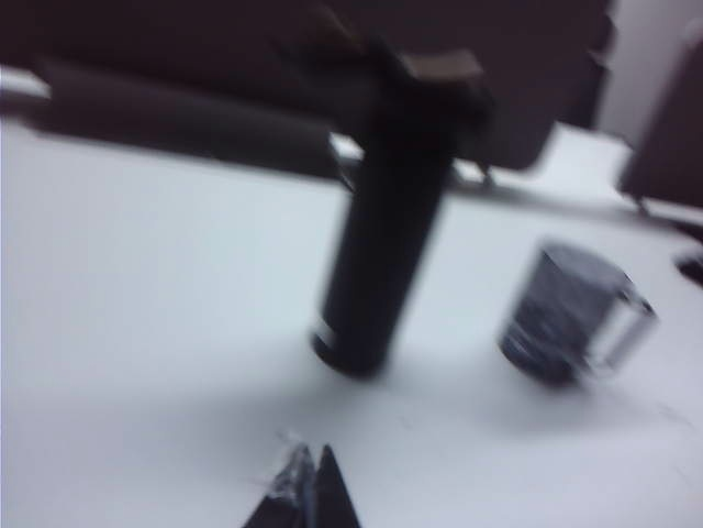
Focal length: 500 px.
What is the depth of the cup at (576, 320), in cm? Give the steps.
Physical size: about 11.8 cm
Edge pixels: (541, 383), (609, 262)
Size in the image = sqrt((609 - 541)^2 + (383 - 262)^2) = 139 px
Depth = focal length * physical size / size in the image = 500 * 11.8 / 139 = 42.4 cm
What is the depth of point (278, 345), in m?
0.371
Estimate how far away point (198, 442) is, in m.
0.282
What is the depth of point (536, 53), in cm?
78.3
